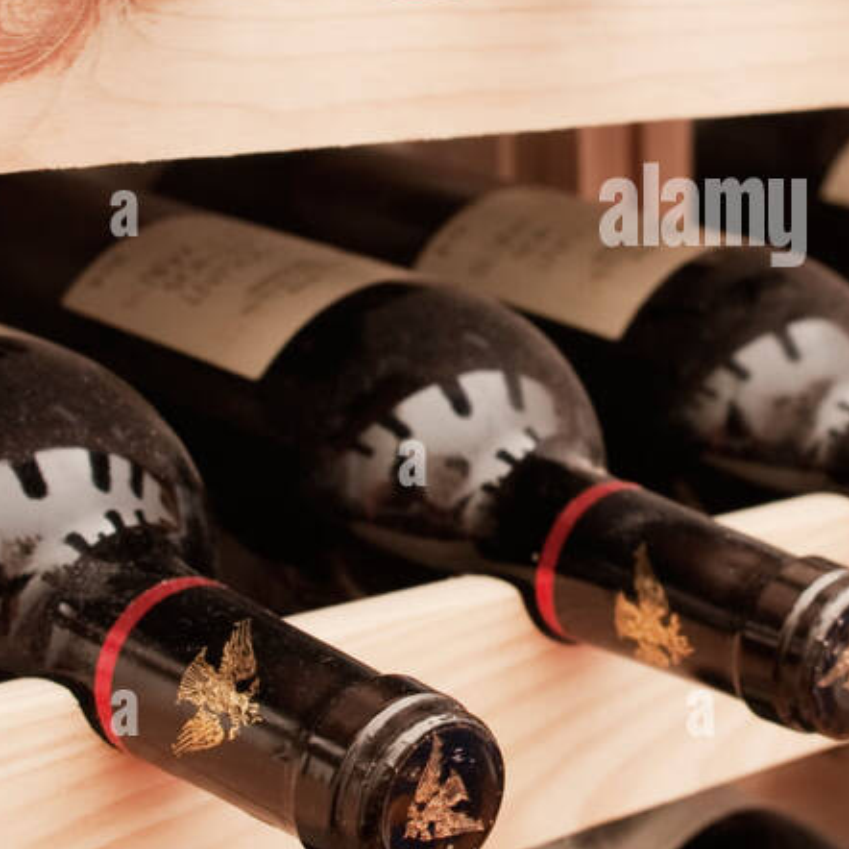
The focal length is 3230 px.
- the bottle neck at (271, 719) width estimate: 2.8 cm
- greater camera distance (the bottle neck at (271, 719), the wine bottle at (387, 429)): The wine bottle
